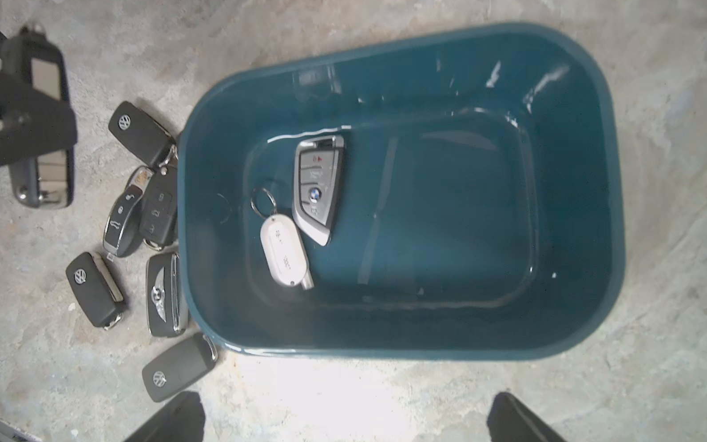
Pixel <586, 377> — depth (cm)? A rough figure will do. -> Approx. 20 cm
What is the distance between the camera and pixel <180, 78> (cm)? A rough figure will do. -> Approx. 28 cm
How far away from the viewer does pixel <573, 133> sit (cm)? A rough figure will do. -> Approx. 18 cm
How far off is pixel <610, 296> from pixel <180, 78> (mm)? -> Approx. 359 mm
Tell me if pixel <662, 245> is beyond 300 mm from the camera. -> No
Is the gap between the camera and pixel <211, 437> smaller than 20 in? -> Yes
